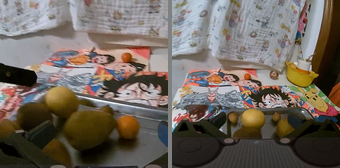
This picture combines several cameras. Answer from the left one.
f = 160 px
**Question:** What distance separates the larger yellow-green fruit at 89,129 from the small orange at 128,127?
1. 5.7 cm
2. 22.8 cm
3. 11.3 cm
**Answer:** 1.

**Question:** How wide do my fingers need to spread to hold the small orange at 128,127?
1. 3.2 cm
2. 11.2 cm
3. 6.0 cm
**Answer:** 1.

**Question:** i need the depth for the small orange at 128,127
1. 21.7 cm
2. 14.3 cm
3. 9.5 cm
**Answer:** 1.

